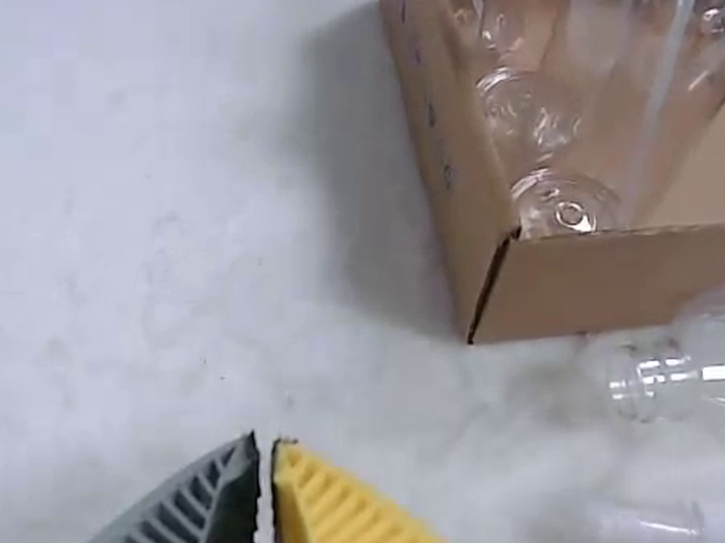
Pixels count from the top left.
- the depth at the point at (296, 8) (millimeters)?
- 272 millimeters
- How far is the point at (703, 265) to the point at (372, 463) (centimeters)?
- 9.5 centimeters
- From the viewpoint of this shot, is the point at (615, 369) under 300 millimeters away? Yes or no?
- yes
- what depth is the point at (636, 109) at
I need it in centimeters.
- 17.9 centimeters
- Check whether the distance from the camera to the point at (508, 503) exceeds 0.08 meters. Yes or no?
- yes
